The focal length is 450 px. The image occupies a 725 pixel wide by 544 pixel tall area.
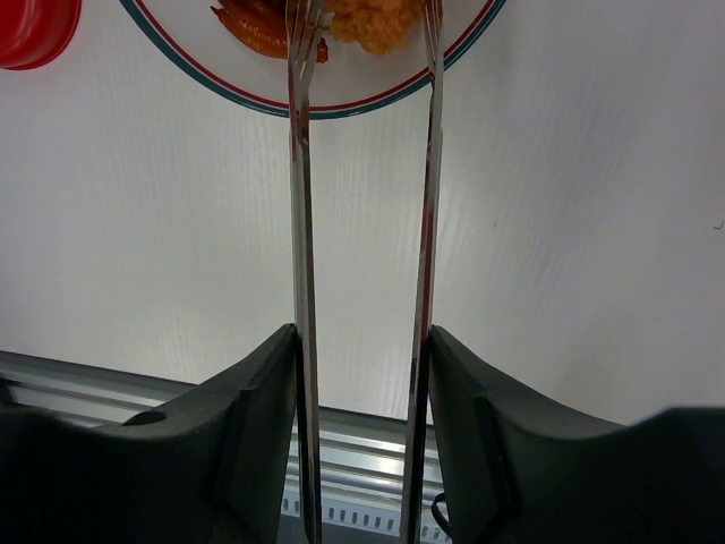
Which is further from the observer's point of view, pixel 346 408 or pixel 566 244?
pixel 346 408

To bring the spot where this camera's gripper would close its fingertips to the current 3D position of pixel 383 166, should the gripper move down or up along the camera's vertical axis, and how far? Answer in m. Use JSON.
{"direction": "up", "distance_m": 0.081}

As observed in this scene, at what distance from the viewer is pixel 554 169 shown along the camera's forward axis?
0.772ft

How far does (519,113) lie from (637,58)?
5.6 centimetres

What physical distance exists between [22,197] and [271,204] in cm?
17.3

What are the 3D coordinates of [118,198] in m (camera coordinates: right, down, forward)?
(-0.159, -0.050, 0.282)

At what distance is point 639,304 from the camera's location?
26.8 centimetres

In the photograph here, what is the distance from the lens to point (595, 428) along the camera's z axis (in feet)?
0.21

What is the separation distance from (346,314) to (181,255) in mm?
117

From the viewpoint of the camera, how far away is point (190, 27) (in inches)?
8.35

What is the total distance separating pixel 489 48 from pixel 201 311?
0.813 ft

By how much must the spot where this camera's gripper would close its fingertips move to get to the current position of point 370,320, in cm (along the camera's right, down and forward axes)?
(0.4, 1.0, 15.2)

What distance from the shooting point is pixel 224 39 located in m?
0.21

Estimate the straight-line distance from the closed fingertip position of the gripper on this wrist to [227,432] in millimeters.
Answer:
80

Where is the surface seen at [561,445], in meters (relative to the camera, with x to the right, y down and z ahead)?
(0.021, 0.018, 0.047)

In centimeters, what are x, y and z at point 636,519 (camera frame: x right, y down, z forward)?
(2.4, 2.2, 4.0)

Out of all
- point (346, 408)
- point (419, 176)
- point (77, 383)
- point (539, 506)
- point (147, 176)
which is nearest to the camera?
point (539, 506)

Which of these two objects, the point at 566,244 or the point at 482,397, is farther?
the point at 566,244

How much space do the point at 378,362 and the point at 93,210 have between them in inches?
8.57

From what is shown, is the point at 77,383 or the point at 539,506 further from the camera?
the point at 77,383

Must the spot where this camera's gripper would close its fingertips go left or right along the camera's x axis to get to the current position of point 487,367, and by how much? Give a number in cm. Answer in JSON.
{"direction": "right", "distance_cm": 3.0}

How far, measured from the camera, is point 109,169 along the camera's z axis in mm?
272

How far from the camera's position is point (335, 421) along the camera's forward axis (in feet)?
1.17

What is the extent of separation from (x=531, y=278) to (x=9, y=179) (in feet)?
1.11

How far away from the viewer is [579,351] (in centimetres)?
29.1

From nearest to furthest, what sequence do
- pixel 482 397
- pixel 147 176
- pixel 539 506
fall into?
pixel 539 506 < pixel 482 397 < pixel 147 176

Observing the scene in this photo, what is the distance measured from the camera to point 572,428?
63 mm
